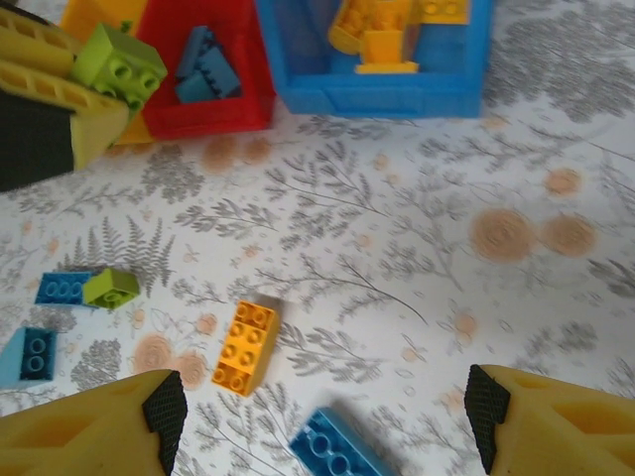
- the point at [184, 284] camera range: 340 millimetres
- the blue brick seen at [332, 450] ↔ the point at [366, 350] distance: 67 millimetres
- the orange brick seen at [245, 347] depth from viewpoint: 279 millimetres
